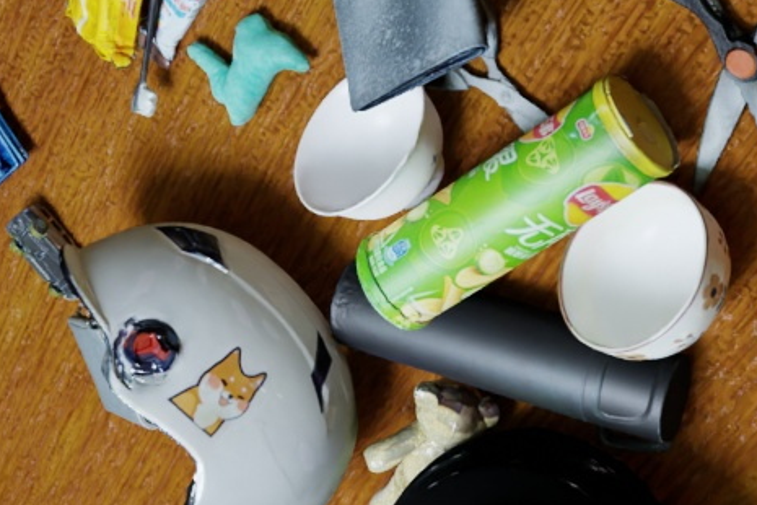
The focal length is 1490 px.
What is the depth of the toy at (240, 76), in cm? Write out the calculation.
Opposite edges: (212, 95), (293, 40)
Physical size across the line of sight ~ 7.2 cm
Size in the image = sqrt((293 - 212)**2 + (95 - 40)**2) = 98 px
Depth = focal length * physical size / size in the image = 1490 * 7.2 / 98 = 109.5 cm
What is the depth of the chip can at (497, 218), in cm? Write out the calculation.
Opposite edges: (364, 294), (661, 114)
Physical size across the line of sight ~ 22.4 cm
Size in the image = sqrt((661 - 364)**2 + (294 - 114)**2) = 347 px
Depth = focal length * physical size / size in the image = 1490 * 22.4 / 347 = 96.2 cm
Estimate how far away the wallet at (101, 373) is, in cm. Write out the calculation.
Opposite edges: (76, 313), (138, 425)
Physical size across the line of sight ~ 10.9 cm
Size in the image = sqrt((138 - 76)**2 + (425 - 313)**2) = 128 px
Depth = focal length * physical size / size in the image = 1490 * 10.9 / 128 = 126.9 cm
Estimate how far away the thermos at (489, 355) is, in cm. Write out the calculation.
Opposite edges: (332, 296), (685, 412)
Physical size across the line of sight ~ 25.6 cm
Size in the image = sqrt((685 - 332)**2 + (412 - 296)**2) = 372 px
Depth = focal length * physical size / size in the image = 1490 * 25.6 / 372 = 102.5 cm
